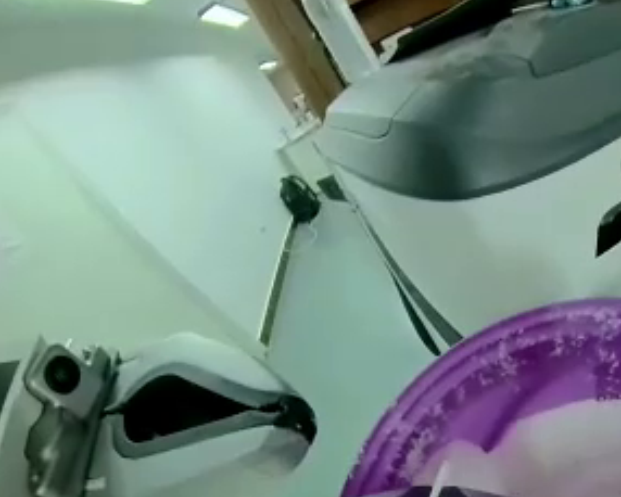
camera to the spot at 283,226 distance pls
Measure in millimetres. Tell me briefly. The spot at 283,226 sits 3674 millimetres from the camera.
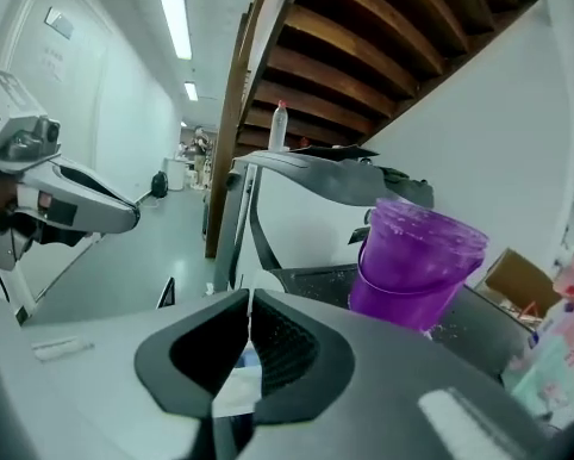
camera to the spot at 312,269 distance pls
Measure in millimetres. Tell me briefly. The spot at 312,269 sits 357 millimetres from the camera.
